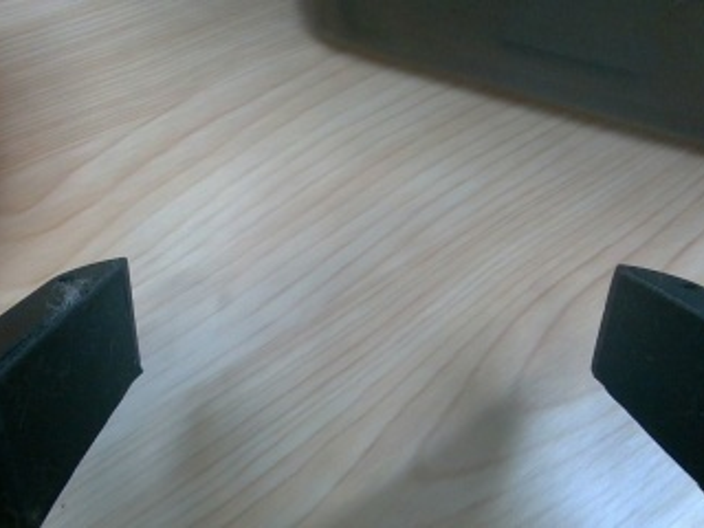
### What's the camera's distance to the dark wall near (570, 64)?
about 17.1 centimetres

### The spot at pixel (207, 267) is how far from the camera?
about 12.7 centimetres

### how far between the dark wall near (570, 64) and the spot at pixel (641, 216)
about 6.3 centimetres

### Give me the depth of the spot at pixel (379, 181).
about 14.4 centimetres

### The spot at pixel (207, 267) is how far from the spot at pixel (504, 449)?
about 8.6 centimetres

